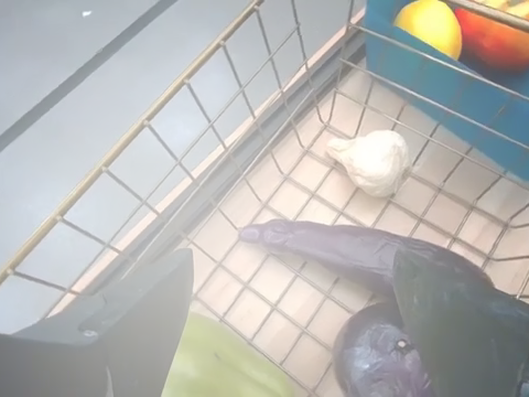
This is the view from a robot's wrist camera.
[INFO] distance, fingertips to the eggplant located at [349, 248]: 12 centimeters
